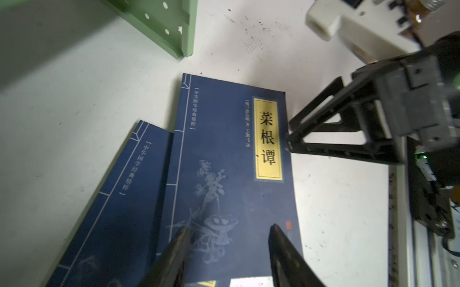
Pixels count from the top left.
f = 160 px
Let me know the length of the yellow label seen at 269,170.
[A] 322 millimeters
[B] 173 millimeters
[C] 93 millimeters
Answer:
[C] 93 millimeters
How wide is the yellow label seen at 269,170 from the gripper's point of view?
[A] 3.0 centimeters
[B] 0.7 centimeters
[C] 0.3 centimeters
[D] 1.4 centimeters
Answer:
[A] 3.0 centimeters
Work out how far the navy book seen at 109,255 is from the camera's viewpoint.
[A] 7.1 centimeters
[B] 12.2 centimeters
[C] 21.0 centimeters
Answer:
[B] 12.2 centimeters
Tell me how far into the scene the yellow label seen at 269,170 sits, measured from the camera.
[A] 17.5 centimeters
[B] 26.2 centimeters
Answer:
[A] 17.5 centimeters
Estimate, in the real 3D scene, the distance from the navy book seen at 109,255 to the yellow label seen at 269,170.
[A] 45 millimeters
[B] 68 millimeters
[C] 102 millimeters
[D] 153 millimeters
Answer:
[D] 153 millimeters
